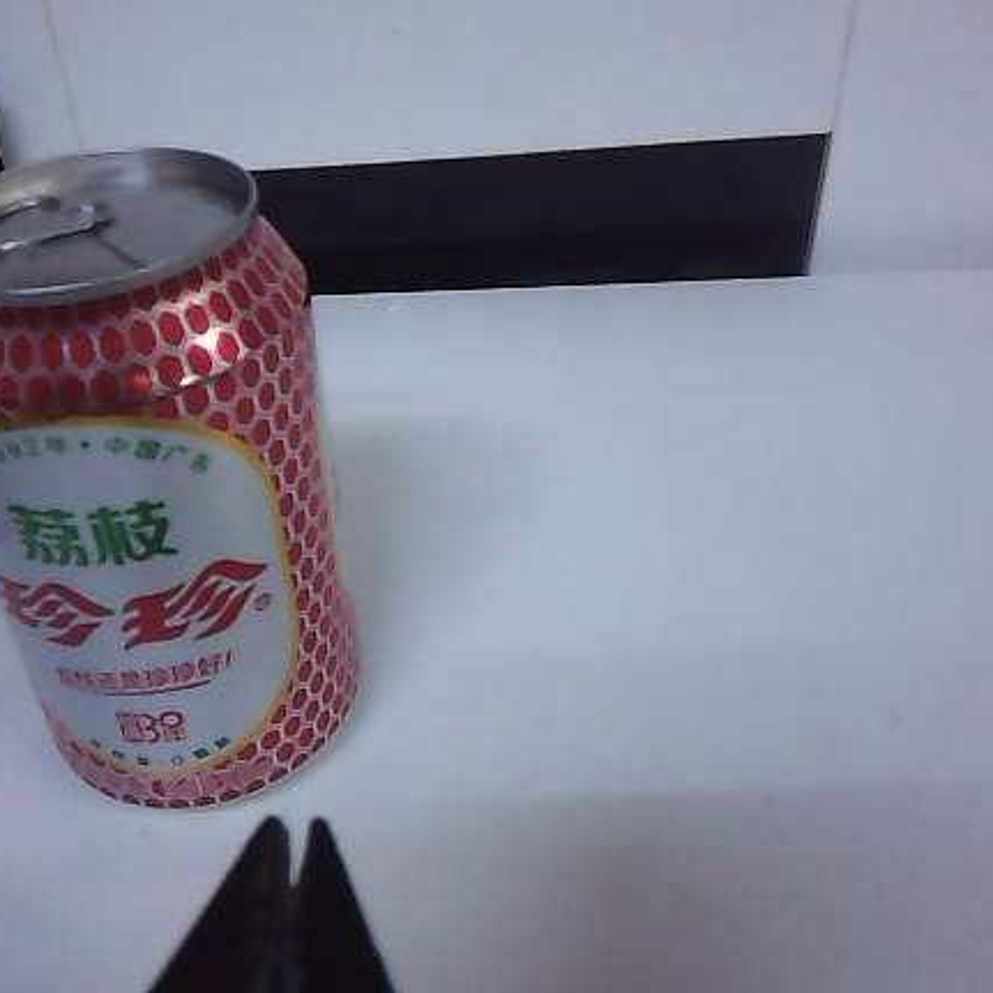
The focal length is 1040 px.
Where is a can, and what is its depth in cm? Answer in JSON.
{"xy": [109, 353], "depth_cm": 14.7}
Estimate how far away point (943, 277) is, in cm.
35.8
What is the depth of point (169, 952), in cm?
18.2
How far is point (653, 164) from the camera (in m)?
0.36
